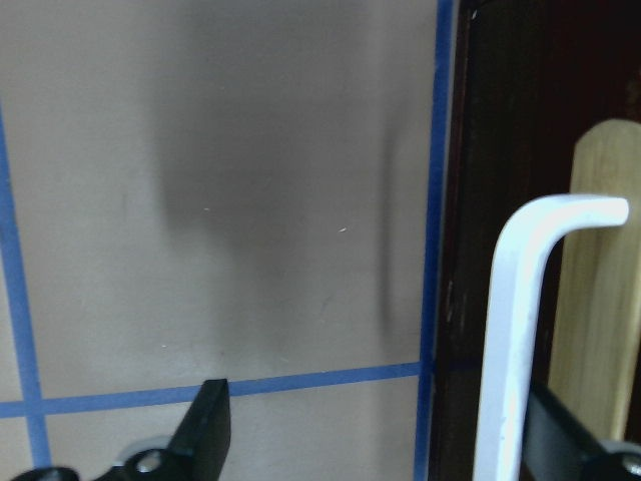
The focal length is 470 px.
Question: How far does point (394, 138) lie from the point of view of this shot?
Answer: 281 millimetres.

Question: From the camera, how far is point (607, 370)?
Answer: 157 millimetres.

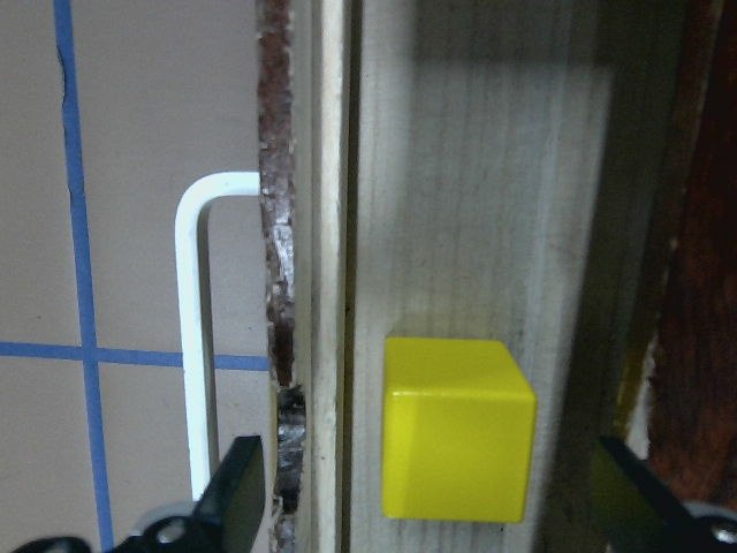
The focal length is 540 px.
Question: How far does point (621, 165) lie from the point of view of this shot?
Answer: 197 millimetres.

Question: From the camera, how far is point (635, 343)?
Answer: 137 millimetres.

